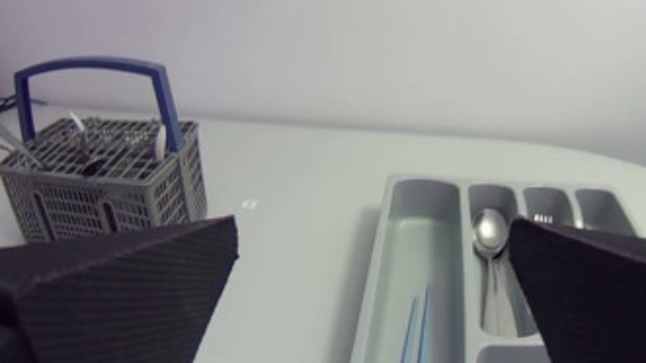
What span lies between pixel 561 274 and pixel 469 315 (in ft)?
0.913

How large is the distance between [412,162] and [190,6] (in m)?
0.490

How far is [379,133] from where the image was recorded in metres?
0.765

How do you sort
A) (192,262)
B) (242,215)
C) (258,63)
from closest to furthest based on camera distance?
1. (192,262)
2. (242,215)
3. (258,63)

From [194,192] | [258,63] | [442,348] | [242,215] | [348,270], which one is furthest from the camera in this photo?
[258,63]

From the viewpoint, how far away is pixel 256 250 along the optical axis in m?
0.495

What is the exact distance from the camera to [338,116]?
31.33 inches

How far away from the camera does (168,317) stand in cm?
7.3

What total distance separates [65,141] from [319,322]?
1.163ft

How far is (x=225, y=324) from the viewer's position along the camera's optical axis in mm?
397

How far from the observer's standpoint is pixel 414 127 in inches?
30.59

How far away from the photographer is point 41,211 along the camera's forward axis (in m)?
0.423

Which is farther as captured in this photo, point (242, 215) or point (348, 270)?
point (242, 215)

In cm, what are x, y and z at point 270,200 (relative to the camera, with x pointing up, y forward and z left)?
(-2.5, 59.0, 7.0)

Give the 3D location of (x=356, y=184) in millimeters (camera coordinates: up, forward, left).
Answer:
(-4, 618, -46)

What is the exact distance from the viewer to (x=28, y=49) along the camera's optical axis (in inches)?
35.07

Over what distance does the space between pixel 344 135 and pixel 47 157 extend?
0.484 m

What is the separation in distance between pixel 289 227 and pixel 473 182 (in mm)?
223

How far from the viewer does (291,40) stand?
74.3 centimetres

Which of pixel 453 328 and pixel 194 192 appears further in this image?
pixel 194 192

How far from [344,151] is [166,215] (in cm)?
34.9

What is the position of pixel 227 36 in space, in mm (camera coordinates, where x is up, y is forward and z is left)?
(258, 765, 179)

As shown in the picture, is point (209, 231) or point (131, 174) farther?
point (131, 174)
